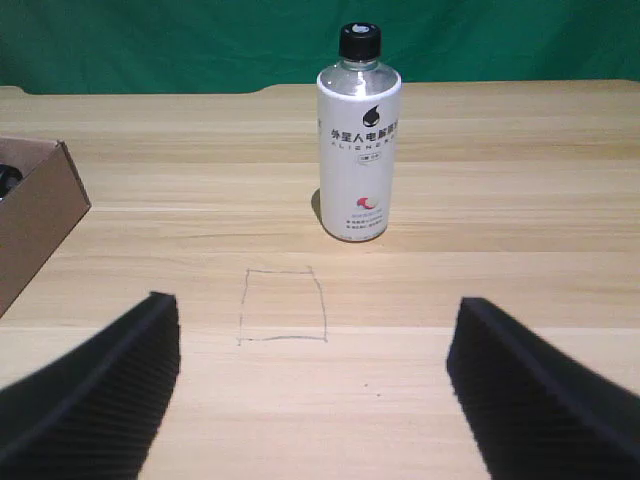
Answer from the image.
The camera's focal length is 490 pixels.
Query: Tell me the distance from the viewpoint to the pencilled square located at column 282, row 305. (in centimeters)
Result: 40.8 centimeters from the camera.
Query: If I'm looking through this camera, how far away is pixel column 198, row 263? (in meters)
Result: The depth is 0.446 meters.
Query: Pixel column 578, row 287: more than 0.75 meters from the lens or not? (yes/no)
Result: no
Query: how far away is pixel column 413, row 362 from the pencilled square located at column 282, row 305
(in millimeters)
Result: That's roughly 114 millimeters.
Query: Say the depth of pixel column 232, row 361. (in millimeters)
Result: 371 millimeters or so.
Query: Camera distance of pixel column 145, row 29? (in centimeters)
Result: Around 93.6 centimeters.
